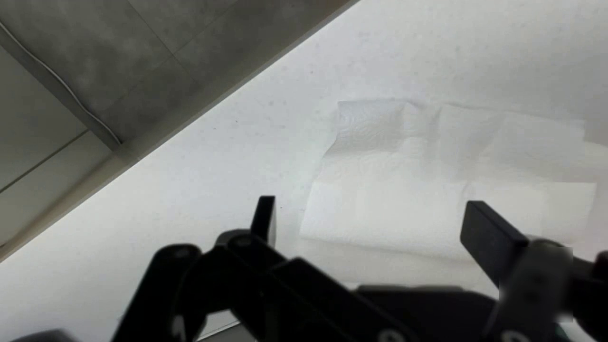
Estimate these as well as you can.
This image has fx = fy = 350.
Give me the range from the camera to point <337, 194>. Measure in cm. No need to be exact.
37 centimetres
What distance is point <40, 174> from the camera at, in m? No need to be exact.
1.02 metres
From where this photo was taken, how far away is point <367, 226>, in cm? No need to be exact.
38 centimetres
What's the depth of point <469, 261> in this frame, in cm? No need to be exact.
39 centimetres
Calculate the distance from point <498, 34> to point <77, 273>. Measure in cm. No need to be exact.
57 centimetres
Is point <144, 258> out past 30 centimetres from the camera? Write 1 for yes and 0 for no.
1
